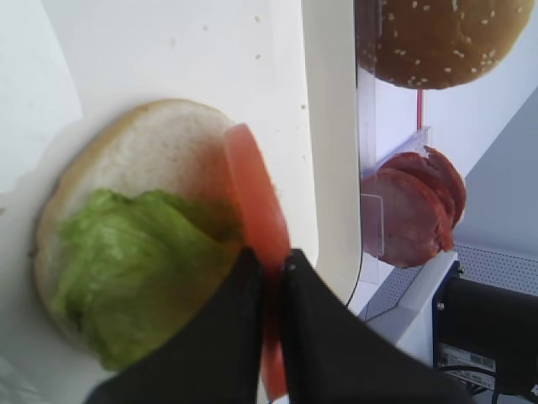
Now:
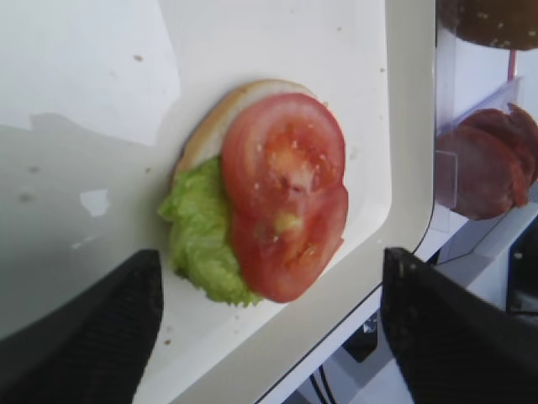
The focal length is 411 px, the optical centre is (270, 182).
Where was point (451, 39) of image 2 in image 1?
[371, 80]
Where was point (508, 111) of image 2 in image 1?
[426, 153]
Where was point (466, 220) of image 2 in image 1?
[393, 269]
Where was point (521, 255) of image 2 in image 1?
[443, 305]
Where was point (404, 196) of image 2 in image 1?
[332, 244]
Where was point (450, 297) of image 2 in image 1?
on the gripper
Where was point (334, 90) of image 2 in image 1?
[255, 124]
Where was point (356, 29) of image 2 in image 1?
[275, 61]
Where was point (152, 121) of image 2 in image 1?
[11, 141]
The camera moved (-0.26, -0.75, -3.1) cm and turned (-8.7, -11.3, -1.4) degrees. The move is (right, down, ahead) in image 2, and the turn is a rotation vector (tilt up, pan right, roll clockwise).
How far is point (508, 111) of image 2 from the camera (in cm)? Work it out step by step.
Match in image 1: (426, 153)
Lens distortion: small
Corrected for the turn = (426, 153) rotated by (8.7, 11.3, 1.4) degrees = (535, 88)
Shift in x = 535 - 508 = 27 px
Pixels from centre = 535 - 270 = 265 px
Depth = (focal length * move right - pixels from centre * move ahead) / shift = (411 * (-0.26) - 265 * (-3.1)) / 27 = (-106.86 - (-821.5)) / 27 = 714.64 / 27 = 26.5 cm
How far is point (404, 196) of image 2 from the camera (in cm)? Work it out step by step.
Match in image 1: (332, 244)
Lens distortion: small
Corrected for the turn = (332, 244) rotated by (8.7, 11.3, 1.4) degrees = (417, 185)
Shift in x = 417 - 404 = 13 px
Pixels from centre = 417 - 270 = 147 px
Depth = (focal length * move right - pixels from centre * move ahead) / shift = (411 * (-0.26) - 147 * (-3.1)) / 13 = (-106.86 - (-455.7)) / 13 = 348.84 / 13 = 26.8 cm
